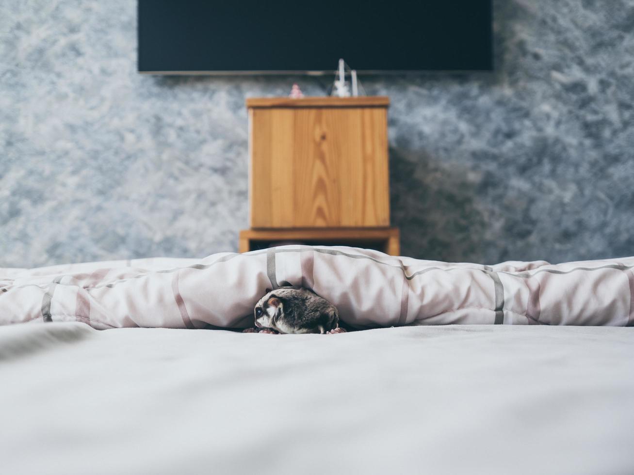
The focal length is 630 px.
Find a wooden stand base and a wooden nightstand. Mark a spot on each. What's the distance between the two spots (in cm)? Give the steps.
Wooden stand base: at (324, 237), depth: about 146.7 cm
Wooden nightstand: at (319, 172), depth: about 146.9 cm
Difference in the image plane: about 15.3 cm
Depth difference = 146.9 - 146.7 = 0.2 cm
Straight-line distance = sqrt(difference in the image plane^2 + depth difference^2) = sqrt(15.3^2 + 0.2^2) = 15.3 cm
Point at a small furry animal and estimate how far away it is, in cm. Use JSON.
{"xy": [296, 311], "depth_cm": 79.9}
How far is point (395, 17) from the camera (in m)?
1.782
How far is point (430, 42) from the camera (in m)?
1.785
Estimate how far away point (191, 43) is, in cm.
177.8
